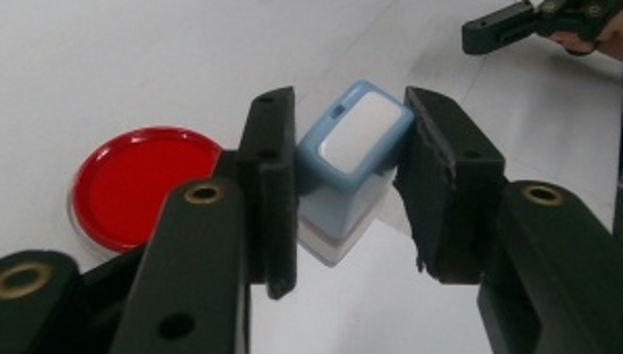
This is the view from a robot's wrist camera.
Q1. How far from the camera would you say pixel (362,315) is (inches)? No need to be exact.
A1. 8 in

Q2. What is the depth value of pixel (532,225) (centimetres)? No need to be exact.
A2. 7 cm

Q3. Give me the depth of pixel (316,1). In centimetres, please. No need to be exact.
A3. 38 cm

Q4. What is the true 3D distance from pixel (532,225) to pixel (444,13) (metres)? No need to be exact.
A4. 0.37 m

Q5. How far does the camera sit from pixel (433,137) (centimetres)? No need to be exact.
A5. 9 cm

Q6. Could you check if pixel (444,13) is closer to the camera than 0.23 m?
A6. No

